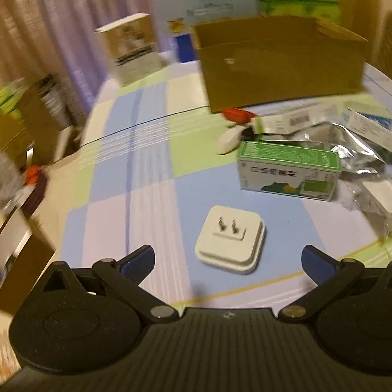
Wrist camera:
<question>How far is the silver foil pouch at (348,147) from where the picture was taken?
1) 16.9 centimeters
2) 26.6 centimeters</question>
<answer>2</answer>
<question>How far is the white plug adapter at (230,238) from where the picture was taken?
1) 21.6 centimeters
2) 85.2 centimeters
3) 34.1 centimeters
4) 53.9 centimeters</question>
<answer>1</answer>
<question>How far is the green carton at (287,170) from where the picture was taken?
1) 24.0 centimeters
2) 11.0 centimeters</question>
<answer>1</answer>
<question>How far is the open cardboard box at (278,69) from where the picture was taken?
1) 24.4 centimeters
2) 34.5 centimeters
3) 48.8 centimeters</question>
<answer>2</answer>
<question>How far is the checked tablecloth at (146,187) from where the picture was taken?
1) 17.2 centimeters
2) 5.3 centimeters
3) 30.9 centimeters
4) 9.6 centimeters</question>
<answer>3</answer>
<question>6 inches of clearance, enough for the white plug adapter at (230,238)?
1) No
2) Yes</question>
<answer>2</answer>
